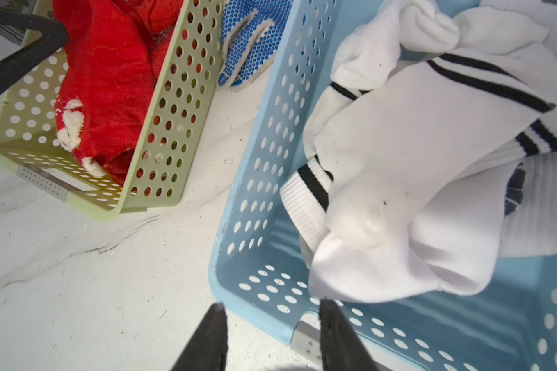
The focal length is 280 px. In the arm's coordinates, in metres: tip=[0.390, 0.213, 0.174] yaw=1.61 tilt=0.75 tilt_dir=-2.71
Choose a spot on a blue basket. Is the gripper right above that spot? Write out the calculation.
Blue basket: at (252, 294)
Spot straight below the gripper: (322, 271)
Error right in the image ≈ -0.044 m
Error up in the image ≈ -0.013 m
Image right, in the arm's axes = (cos(yaw), sin(yaw)) = (cos(1.61), sin(1.61)) = (-0.039, 0.999)
Image up, in the arm's axes = (-sin(yaw), cos(yaw)) = (-0.999, -0.039)
Move = error right · image right + error up · image up = -0.044 · (-0.039, 0.999) + (-0.013) · (-0.999, -0.039) = (0.015, -0.043) m
New position = tip + move = (0.390, 0.213) + (0.015, -0.043) = (0.405, 0.170) m
Distance to move = √(0.015² + (-0.043)²) = 0.046 m
Lined up (within 0.02 m)? 0.046 ≥ 0.02, so no
